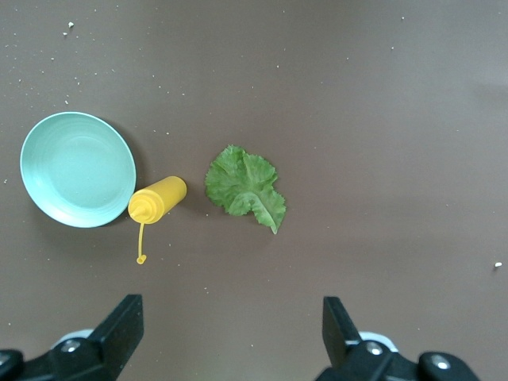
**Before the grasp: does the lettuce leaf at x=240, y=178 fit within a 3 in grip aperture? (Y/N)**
N

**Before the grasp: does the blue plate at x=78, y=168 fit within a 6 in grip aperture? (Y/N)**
N

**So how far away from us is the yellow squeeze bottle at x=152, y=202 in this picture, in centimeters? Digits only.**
39.7

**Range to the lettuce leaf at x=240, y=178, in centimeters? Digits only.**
53.2

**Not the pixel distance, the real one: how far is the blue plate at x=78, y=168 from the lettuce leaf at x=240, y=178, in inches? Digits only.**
11.4

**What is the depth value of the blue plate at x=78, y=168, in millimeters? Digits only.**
538

